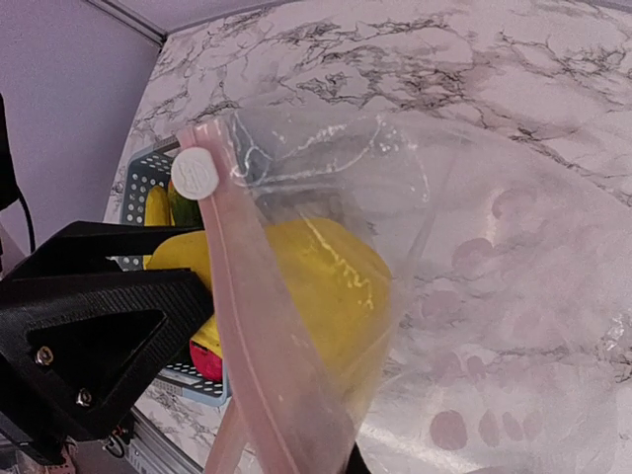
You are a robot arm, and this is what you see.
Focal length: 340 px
**What's the as-the-crow-flies distance from point (277, 124) to point (53, 389), in inches? Leave out the unit.**
14.8

**Give me the depth of point (277, 124). Measure in inches. Leave out the unit.**
16.0

**Guess how far point (515, 260) is from the lens. Measure in inches. Leave out the unit.**
10.2

